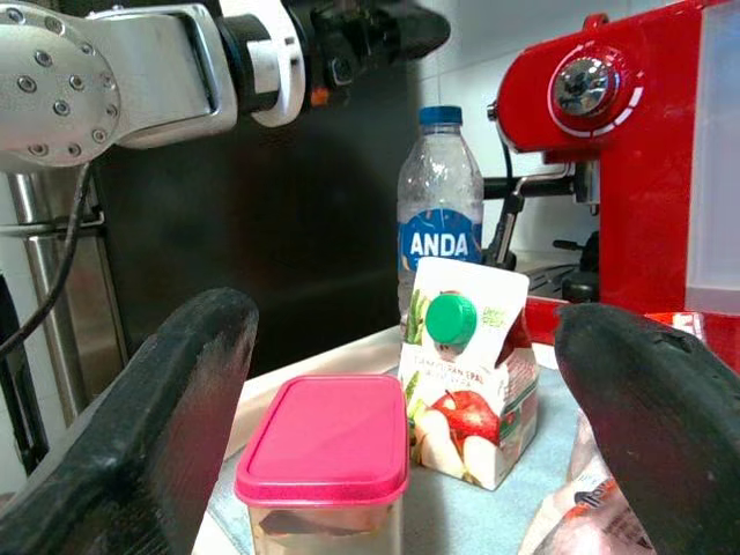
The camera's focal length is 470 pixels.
Prompt: Compare the depth of the pink-lidded container at pixel [325, 445] and the spot at pixel [430, 291]. Which is farther? Return JSON.
Response: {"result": "spot at pixel [430, 291]"}

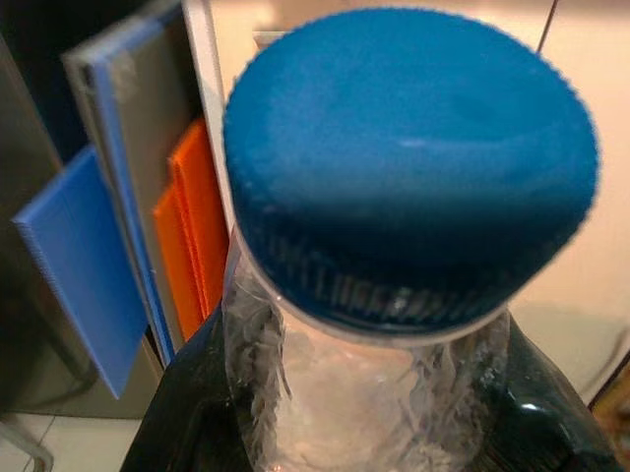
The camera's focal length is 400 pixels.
Prompt: Compare the depth of the bottle at pixel [393, 296] and the spot at pixel [61, 265]. Which is farther? Return JSON.
Response: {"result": "spot at pixel [61, 265]"}

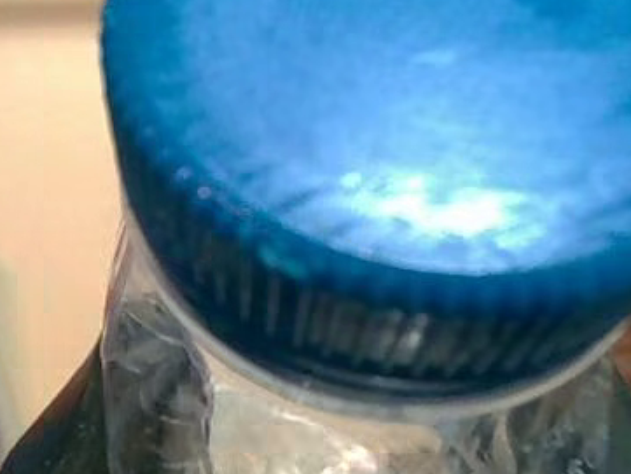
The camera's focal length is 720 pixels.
Prompt: Compare the depth of the spot at pixel [14, 200] and the spot at pixel [193, 231]. Which is farther? Return JSON.
Response: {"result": "spot at pixel [14, 200]"}

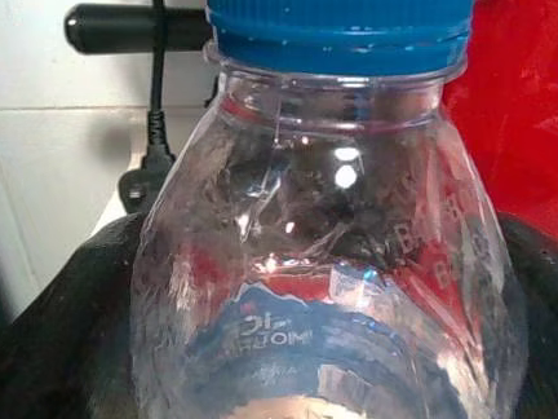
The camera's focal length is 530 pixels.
Prompt: Compare the depth of the spot at pixel [62, 144] and the spot at pixel [382, 104]. Which is farther? Return JSON.
Response: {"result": "spot at pixel [62, 144]"}

